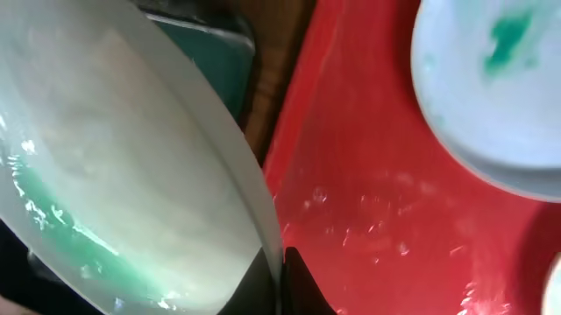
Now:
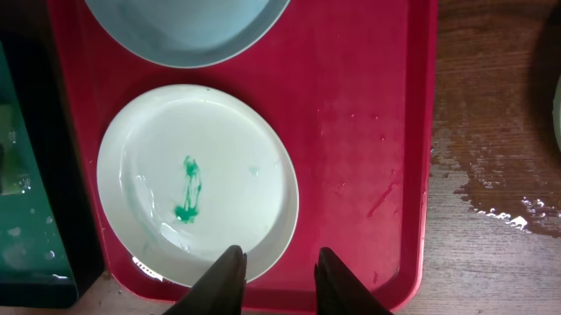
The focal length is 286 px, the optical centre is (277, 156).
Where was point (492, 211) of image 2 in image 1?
out of view
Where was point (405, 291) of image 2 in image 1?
out of view
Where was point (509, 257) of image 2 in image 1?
out of view
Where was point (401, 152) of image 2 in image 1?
out of view
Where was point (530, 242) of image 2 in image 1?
out of view
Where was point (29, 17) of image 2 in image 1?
[254, 16]
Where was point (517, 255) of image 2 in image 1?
out of view
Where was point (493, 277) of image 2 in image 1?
out of view
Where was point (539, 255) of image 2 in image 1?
out of view
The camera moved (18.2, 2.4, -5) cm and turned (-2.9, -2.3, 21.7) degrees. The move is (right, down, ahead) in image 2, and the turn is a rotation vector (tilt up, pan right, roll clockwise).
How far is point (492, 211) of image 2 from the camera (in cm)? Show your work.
In image 1: out of view, so can't triangulate
Depth ≈ 22.5 cm
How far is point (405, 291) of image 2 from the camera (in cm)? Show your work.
In image 1: out of view, so can't triangulate
Depth ≈ 24.1 cm
